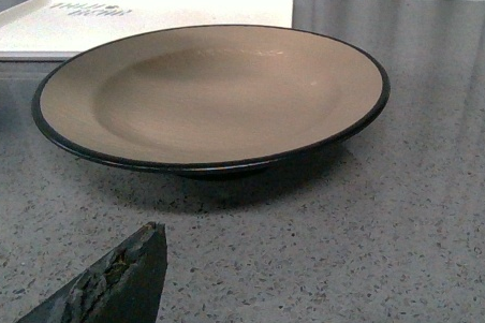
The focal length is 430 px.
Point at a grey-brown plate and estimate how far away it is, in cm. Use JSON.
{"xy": [210, 92], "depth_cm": 32.4}
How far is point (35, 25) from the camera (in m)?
0.547
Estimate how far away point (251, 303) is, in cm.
18.4
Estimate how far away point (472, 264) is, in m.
0.204
